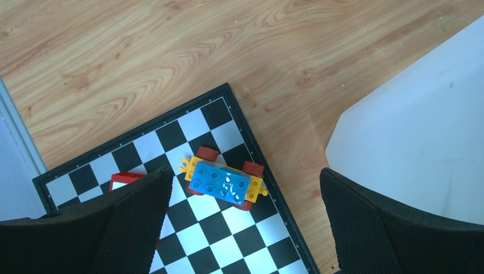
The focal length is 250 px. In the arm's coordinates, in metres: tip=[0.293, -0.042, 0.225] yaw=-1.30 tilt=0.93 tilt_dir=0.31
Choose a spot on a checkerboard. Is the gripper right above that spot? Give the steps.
Checkerboard: at (221, 239)
Spot straight below the gripper: (253, 161)
Error right in the picture ≈ -0.043 m
Error up in the picture ≈ -0.110 m
Picture right, in the arm's axes = (cos(yaw), sin(yaw)) = (cos(-1.30), sin(-1.30)) = (0.267, -0.964)
Picture up, in the arm's axes = (-sin(yaw), cos(yaw)) = (0.964, 0.267)
Move = error right * picture right + error up * picture up = -0.043 * (0.267, -0.964) + (-0.110) * (0.964, 0.267) = (-0.118, 0.012) m
New position = tip + move = (0.293, -0.042) + (-0.118, 0.012) = (0.175, -0.030) m
Distance to move = sqrt((-0.118)^2 + 0.012^2) = 0.119 m
Lined up (within 0.02 m)? 0.119 >= 0.02, so no
